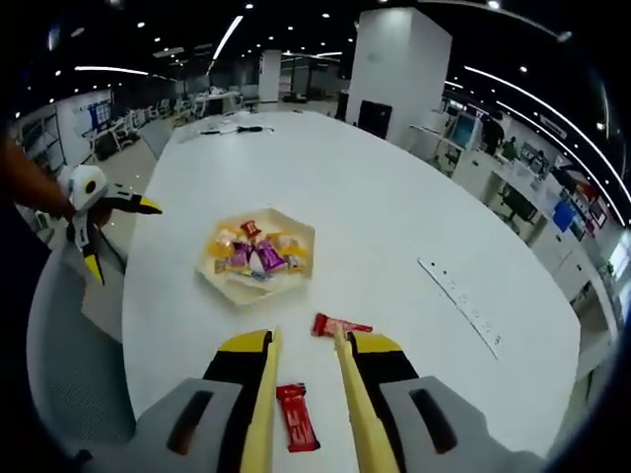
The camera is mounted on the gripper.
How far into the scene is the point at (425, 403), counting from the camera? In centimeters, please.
Roughly 5 centimeters.
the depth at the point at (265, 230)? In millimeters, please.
Roughly 415 millimeters.
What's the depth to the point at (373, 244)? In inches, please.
Roughly 17 inches.
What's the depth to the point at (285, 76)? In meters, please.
Roughly 4.55 meters.
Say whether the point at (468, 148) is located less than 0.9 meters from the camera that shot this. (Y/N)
N.
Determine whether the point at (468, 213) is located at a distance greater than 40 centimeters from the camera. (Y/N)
Y.
